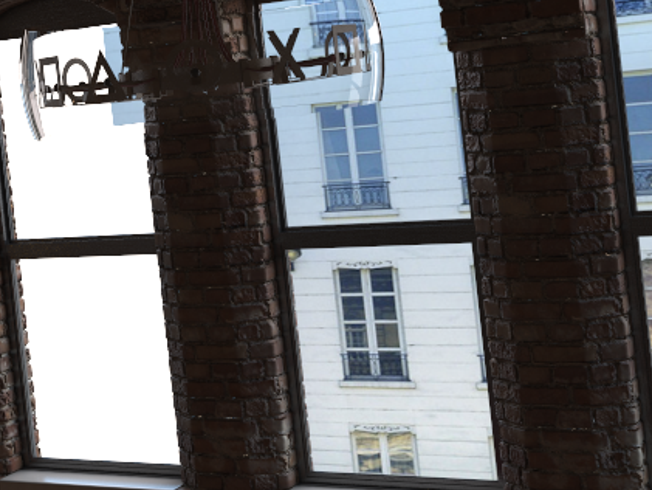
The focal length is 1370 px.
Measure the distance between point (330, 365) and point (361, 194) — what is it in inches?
28.2

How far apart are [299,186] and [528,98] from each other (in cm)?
115

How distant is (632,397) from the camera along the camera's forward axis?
502 centimetres

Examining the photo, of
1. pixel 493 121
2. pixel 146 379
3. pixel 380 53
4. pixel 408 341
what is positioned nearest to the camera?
pixel 380 53

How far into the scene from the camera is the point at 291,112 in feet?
8.94

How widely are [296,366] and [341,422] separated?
0.29 m

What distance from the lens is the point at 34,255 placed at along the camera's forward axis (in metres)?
6.31

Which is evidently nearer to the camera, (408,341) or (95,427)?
(408,341)

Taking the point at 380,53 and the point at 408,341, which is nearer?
the point at 380,53

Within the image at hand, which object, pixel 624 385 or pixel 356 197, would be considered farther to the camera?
pixel 356 197

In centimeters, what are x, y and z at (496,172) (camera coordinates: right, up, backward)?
(62, 26, -502)

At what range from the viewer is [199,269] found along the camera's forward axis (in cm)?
571

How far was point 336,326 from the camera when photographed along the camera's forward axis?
5647 millimetres

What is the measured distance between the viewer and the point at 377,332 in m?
5.56

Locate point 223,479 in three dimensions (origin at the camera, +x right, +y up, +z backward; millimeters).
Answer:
(-422, -955, -5829)

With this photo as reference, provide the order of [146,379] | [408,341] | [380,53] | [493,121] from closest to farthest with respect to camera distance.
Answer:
[380,53]
[493,121]
[408,341]
[146,379]

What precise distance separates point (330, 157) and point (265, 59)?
288 centimetres

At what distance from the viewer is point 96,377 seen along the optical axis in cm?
627

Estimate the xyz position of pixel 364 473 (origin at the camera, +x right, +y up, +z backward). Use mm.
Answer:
(156, -910, -5703)

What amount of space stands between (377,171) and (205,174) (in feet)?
2.34

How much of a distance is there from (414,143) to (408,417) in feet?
3.57

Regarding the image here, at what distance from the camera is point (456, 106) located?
5.26 metres

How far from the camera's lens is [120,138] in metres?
6.03
